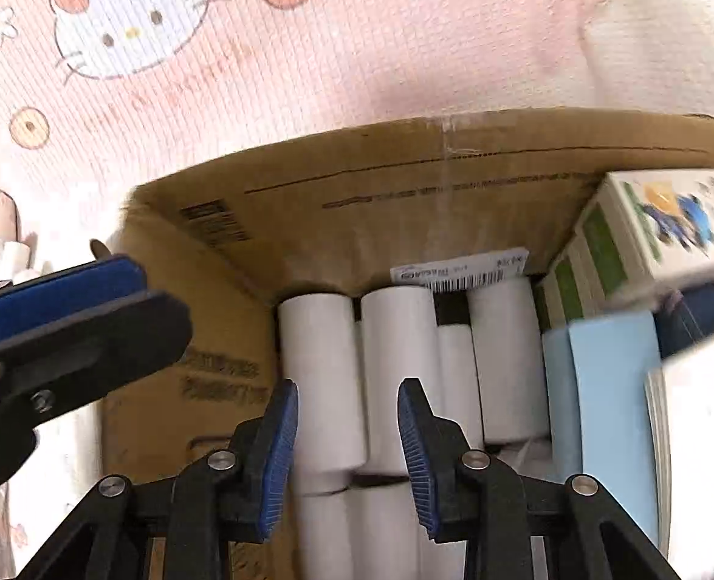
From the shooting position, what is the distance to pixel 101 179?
0.40 meters

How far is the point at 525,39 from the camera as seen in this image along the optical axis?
11.39 inches

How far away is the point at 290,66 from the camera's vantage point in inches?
14.63

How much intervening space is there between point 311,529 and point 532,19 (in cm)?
47.4

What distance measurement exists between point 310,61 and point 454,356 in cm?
34.7

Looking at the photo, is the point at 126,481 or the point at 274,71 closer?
the point at 126,481

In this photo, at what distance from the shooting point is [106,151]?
40.4cm

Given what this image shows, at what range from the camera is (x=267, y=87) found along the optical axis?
0.38 m

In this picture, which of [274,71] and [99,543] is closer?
[99,543]

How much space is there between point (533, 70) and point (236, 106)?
330 mm

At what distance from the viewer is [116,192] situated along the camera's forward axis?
1.271ft

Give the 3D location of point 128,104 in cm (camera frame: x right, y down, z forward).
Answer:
(-29.1, -24.0, 37.3)

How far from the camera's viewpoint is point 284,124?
36.4 centimetres

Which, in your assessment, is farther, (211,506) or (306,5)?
(306,5)

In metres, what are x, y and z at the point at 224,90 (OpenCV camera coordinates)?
(-0.158, -0.241, 0.386)

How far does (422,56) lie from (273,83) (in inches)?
6.83

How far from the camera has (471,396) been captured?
8.98 inches
